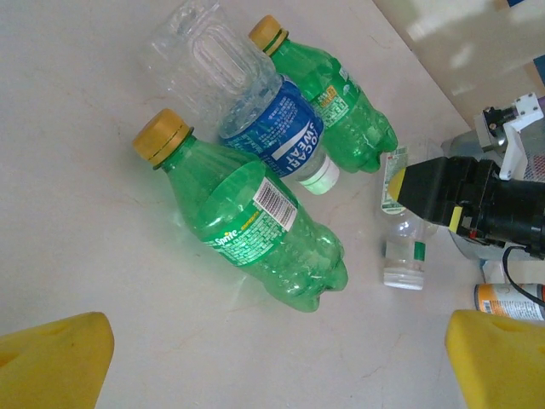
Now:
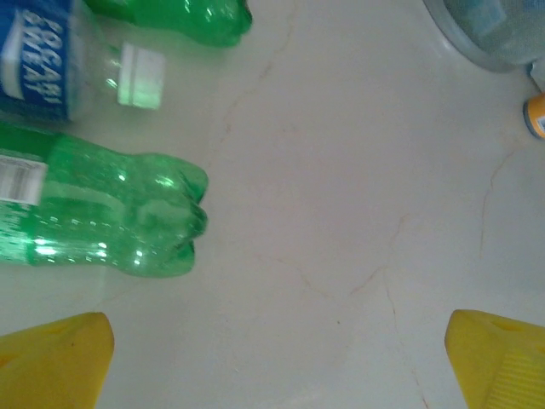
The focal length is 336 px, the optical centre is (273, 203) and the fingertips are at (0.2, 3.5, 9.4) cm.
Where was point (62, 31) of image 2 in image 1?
[317, 139]
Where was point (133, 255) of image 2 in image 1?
[292, 285]
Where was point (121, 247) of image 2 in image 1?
[292, 277]
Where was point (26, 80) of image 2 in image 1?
[290, 155]
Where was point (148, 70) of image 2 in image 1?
[332, 174]
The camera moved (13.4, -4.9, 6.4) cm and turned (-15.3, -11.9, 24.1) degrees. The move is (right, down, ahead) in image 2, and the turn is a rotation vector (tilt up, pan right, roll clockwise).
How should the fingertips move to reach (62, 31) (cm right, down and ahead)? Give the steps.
In image 1: (317, 139)
Lens distortion: small
With the camera's turn undone = (317, 139) rotated by (15.3, 11.9, -24.1) degrees = (342, 5)
Shift in x = 342 − 62 = 280 px
Pixels from centre = 342 − 273 = 69 px
Depth = (focal length × move right − pixels from centre × move ahead) / shift = (336 × 13.4 − 69 × 6.4) / 280 = (4502.4 − 441.6) / 280 = 4060.8 / 280 = 14.5 cm
Right of the camera = (x − centre x) × depth / focal length = (62 − 273) × 14.5 / 336 = -9.1 cm
Down from the camera = (y − centre y) × depth / focal length = (31 − 203) × 14.5 / 336 = -7.4 cm
Offset = (right, down, depth) − fingertips = (-9.1, -7.4, 14.5) − (0.2, 3.5, 9.4) = (-9.3, -10.9, 5.1) cm
Between the fingers? no
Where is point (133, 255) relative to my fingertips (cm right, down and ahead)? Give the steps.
In image 1: (292, 285)
Lens distortion: small
With the camera's turn undone = (292, 285) rotated by (15.3, 11.9, -24.1) degrees = (375, 168)
Shift in x = 375 − 133 = 242 px
Pixels from centre = 375 − 273 = 102 px
Depth = (focal length × move right − pixels from centre × move ahead) / shift = (336 × 13.4 − 102 × 6.4) / 242 = (4502.4 − 652.8) / 242 = 3849.6 / 242 = 15.9 cm
Right of the camera = (x − centre x) × depth / focal length = (133 − 273) × 15.9 / 336 = -6.6 cm
Down from the camera = (y − centre y) × depth / focal length = (255 − 203) × 15.9 / 336 = 2.5 cm
Offset = (right, down, depth) − fingertips = (-6.6, 2.5, 15.9) − (0.2, 3.5, 9.4) = (-6.8, -1.0, 6.5) cm
Between the fingers? no
